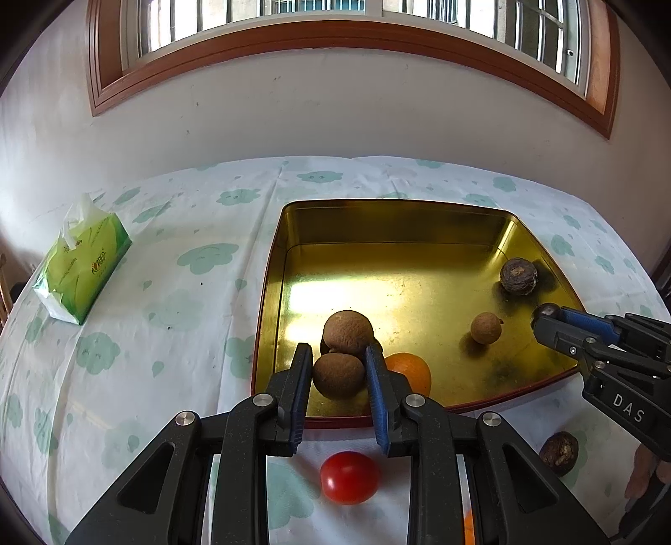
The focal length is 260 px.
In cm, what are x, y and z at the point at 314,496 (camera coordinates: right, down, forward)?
(-1.3, 11.8, 10.7)

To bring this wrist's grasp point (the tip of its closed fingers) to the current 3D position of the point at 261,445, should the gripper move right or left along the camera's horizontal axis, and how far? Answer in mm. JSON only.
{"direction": "left", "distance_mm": 21}

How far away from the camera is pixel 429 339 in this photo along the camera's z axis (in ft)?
0.590

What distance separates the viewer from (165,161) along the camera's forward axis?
1.672ft

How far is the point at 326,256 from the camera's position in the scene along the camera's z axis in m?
0.238

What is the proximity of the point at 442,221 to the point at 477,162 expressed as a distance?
0.446m

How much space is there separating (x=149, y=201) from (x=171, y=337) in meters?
0.314

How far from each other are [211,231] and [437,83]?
0.530m

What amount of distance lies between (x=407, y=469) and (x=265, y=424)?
10.3 cm

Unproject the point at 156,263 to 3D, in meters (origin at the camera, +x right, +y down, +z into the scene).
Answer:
(-0.200, -0.022, 0.234)

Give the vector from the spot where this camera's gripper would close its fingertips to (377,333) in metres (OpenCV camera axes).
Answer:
(0.029, 0.001, 0.053)

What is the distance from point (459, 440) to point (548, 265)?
203 millimetres

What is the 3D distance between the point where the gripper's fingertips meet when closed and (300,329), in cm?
6.1

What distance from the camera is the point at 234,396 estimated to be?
0.482ft

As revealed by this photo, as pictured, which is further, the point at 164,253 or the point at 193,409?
the point at 164,253

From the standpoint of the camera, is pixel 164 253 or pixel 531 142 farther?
pixel 531 142

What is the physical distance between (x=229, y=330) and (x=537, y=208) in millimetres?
502

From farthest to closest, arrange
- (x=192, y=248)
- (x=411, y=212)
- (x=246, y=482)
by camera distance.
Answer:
(x=192, y=248), (x=411, y=212), (x=246, y=482)

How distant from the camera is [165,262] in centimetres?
23.4

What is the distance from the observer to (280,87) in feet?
1.370

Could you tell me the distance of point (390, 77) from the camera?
0.400 metres

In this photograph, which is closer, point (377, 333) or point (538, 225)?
point (377, 333)

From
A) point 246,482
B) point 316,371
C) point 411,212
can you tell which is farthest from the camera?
point 411,212

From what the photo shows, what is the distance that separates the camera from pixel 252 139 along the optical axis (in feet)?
1.634

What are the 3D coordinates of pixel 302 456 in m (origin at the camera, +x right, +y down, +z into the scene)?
(-0.020, 0.100, 0.124)

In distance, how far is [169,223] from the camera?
28.8 centimetres

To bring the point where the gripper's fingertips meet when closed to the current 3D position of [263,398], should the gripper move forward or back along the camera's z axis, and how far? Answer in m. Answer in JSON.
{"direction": "back", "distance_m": 0.055}
